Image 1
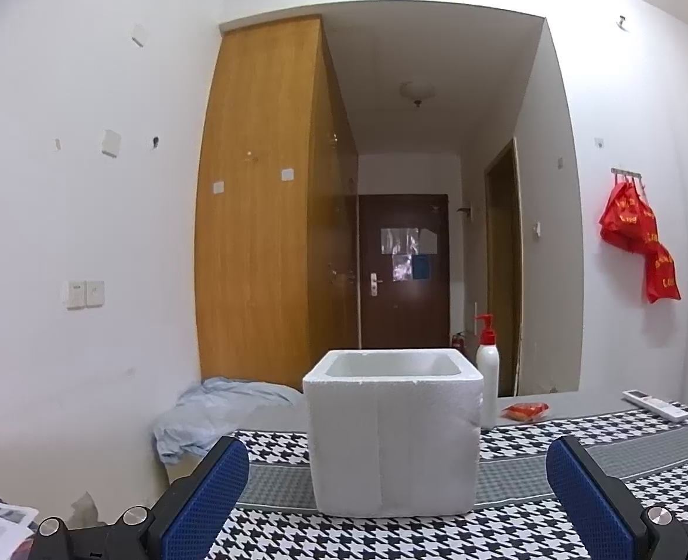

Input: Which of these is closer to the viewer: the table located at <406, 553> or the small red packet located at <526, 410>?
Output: table
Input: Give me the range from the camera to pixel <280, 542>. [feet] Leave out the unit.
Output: 1.0
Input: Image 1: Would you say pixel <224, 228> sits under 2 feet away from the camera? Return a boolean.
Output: false
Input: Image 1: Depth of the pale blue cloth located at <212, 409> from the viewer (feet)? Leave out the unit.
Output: 4.5
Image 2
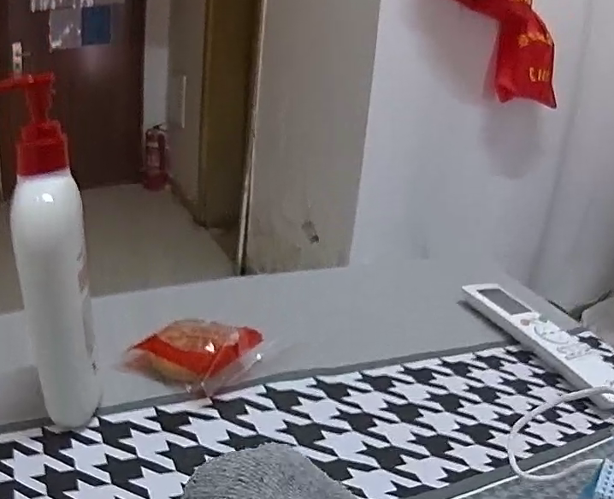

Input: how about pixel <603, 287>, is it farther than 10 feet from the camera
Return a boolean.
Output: false
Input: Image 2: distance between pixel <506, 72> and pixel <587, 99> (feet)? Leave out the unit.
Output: 1.5
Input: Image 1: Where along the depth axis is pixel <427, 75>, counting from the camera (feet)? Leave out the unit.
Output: 7.9
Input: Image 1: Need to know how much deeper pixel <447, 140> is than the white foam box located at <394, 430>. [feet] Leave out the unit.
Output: 10.9
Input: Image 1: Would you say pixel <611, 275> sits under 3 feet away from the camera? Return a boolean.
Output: false
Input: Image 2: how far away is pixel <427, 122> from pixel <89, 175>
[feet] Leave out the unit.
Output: 9.5
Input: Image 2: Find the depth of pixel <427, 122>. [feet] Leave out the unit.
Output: 4.6
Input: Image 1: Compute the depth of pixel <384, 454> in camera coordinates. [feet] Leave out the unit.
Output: 1.1
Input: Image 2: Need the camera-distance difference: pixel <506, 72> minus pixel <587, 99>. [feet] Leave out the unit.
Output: -0.8
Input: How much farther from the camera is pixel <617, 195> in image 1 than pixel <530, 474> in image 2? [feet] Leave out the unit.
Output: 3.4
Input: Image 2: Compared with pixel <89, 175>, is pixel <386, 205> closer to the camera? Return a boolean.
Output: true
